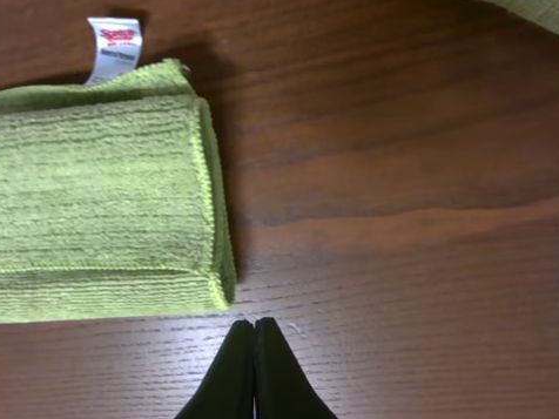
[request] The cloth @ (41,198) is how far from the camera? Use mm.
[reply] Somewhere near 151 millimetres.
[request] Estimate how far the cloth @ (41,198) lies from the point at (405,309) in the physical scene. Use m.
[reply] Close to 0.163 metres.
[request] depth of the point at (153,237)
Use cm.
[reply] Estimated at 15.2 centimetres.
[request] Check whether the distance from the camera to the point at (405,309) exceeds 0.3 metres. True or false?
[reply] False.
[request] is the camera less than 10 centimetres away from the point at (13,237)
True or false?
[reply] False.
